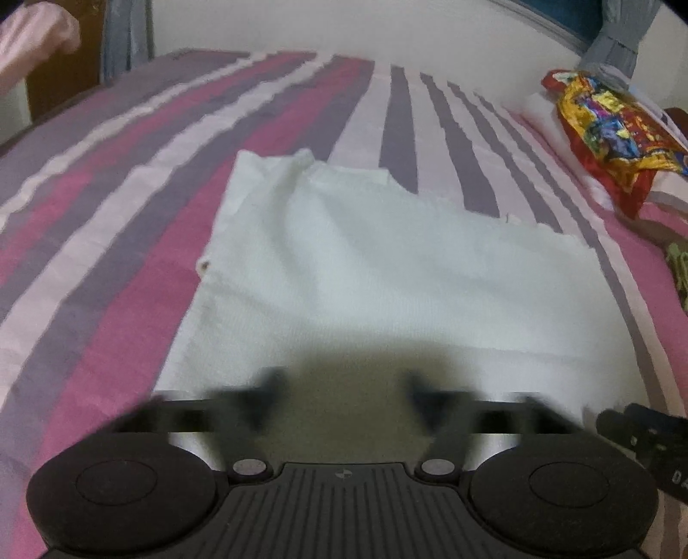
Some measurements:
Camera-to-surface at (343,379) range in cm? Answer in JSON.
Answer:
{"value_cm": 17.1}
Please report the distance between the lens and the surface at (579,93). [cm] Answer in JSON.
Answer:
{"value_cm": 56.3}
Which of these is closer to the viewer: the surface at (589,385) or the surface at (193,373)? Answer in JSON.
Answer:
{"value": "surface at (193,373)"}
i need the depth for the surface at (496,494)
[cm] Answer in JSON.
Answer:
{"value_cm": 4.8}
